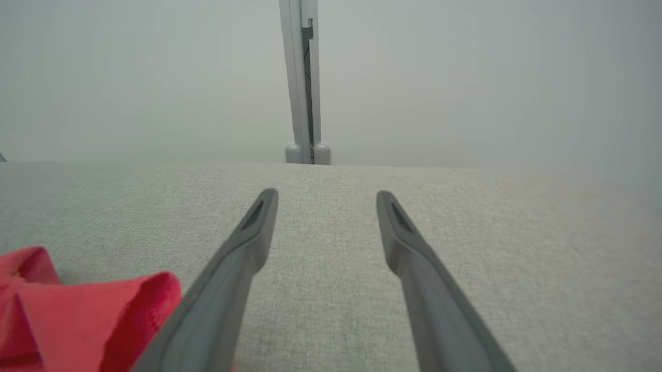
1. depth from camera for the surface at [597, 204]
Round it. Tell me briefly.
From the lens, the surface at [597, 204] is about 25 cm away.
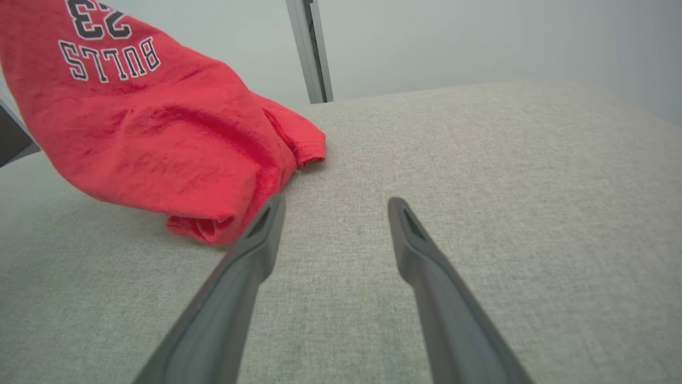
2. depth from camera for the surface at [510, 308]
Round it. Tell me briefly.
From the lens, the surface at [510, 308] is about 13 cm away.
